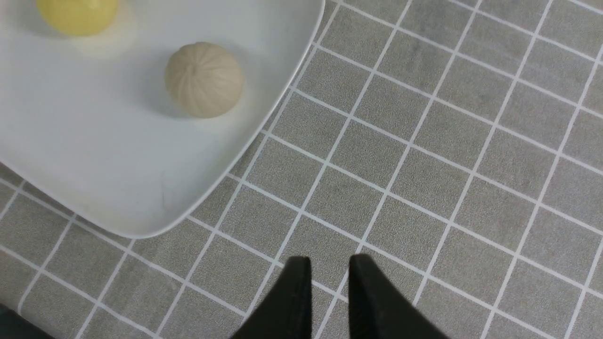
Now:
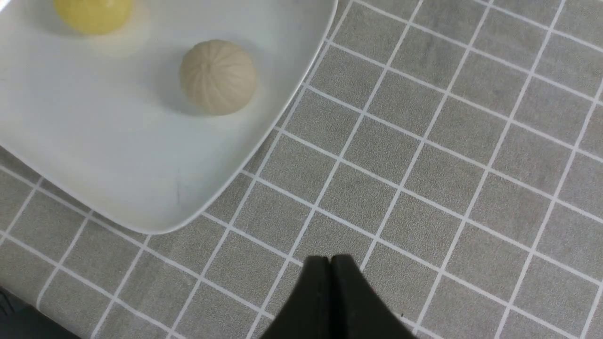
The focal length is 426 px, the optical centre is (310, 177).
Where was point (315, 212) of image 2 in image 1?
[302, 216]
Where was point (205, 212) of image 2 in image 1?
[190, 215]
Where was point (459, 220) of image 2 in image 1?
[444, 224]
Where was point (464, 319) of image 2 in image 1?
[449, 323]
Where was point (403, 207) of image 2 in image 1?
[389, 211]
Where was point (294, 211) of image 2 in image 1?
[281, 215]
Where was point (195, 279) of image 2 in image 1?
[180, 284]
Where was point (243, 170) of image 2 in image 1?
[229, 174]
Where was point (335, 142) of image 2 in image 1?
[322, 146]
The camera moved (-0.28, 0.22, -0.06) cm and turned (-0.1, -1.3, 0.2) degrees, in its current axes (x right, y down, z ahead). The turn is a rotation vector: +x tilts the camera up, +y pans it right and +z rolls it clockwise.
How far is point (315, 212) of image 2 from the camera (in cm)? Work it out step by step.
In image 1: (302, 216)
Lens distortion: small
With the camera's turn undone = (302, 216) rotated by (0.1, 1.3, -0.2) degrees = (312, 215)
Parallax in x = 312 − 315 = -3 px, too small to triangulate
Depth ≈ 30.4 cm
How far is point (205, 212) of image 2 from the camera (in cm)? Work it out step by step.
In image 1: (190, 215)
Lens distortion: small
With the camera's turn undone = (190, 215) rotated by (0.1, 1.3, -0.2) degrees = (201, 214)
Parallax in x = 201 − 205 = -4 px, too small to triangulate
Depth ≈ 30.8 cm
